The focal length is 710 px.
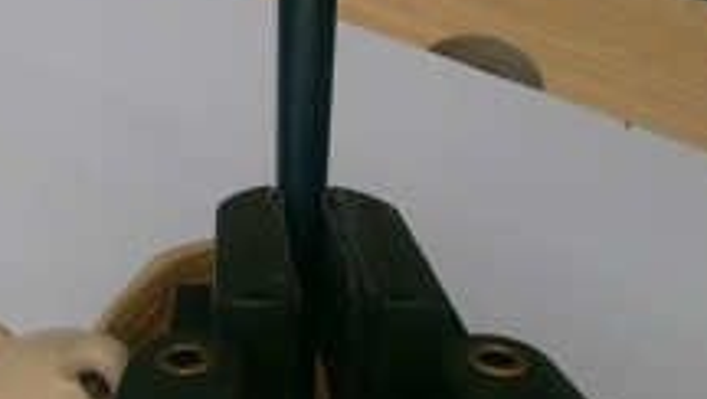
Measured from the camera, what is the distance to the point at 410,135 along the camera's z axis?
0.818 feet

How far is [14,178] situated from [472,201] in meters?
0.152

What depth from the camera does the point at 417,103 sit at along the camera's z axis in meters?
0.258

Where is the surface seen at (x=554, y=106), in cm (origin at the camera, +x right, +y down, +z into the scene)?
(6.8, -3.2, 26.2)

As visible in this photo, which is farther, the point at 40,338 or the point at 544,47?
the point at 544,47

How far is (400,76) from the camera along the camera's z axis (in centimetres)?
26.3

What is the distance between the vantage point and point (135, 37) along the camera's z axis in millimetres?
263

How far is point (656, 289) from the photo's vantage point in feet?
0.745

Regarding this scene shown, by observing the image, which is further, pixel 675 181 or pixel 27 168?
pixel 675 181

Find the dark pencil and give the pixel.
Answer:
(306, 24)

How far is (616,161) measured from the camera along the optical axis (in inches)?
9.92

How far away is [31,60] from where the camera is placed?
25.3 cm

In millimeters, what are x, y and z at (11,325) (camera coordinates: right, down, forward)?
(-102, 37, 198)

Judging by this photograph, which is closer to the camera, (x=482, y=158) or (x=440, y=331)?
(x=440, y=331)

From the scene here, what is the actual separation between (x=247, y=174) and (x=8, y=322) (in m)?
0.089

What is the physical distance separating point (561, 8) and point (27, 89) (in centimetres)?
22.1

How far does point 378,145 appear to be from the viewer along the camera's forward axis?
0.807 feet
